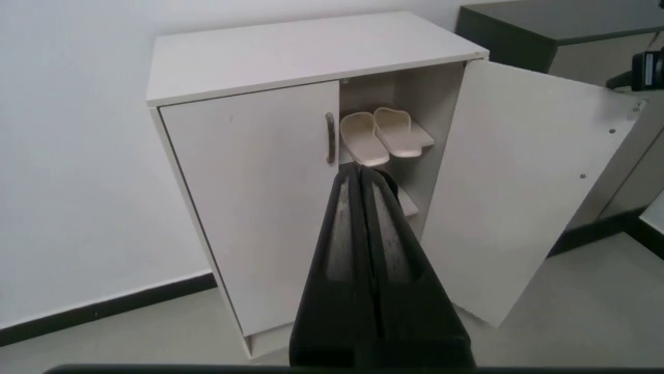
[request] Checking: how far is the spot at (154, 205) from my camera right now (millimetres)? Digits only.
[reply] 849
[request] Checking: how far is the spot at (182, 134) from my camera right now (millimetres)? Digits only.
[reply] 455
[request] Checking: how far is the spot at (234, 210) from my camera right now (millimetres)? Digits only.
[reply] 570
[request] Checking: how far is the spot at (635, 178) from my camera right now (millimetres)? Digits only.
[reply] 1096
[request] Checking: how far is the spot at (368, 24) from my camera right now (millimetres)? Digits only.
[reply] 663
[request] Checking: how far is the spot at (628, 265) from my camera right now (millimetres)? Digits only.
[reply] 1271
